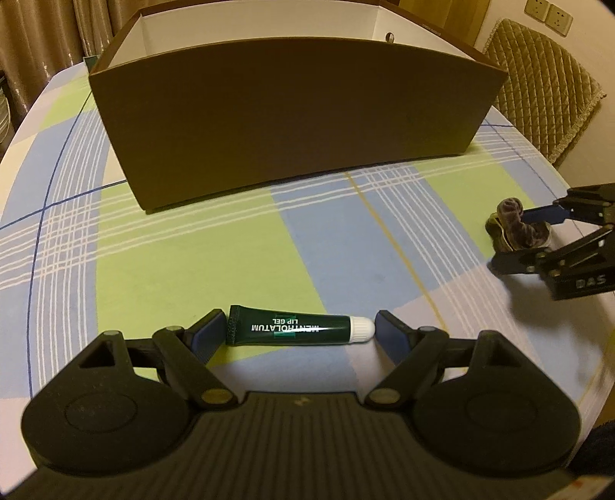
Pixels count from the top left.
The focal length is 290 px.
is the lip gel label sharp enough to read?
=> Yes, the label is sharp enough to read, though it's upside down.
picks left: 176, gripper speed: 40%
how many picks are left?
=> There are 176 picks left.
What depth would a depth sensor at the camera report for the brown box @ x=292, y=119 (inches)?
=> 7.0 inches
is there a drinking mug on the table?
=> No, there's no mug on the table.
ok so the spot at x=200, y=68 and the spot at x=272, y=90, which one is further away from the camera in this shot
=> the spot at x=272, y=90
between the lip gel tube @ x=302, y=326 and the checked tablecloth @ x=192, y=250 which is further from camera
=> the checked tablecloth
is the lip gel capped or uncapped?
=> It's capped, with the white cap on.
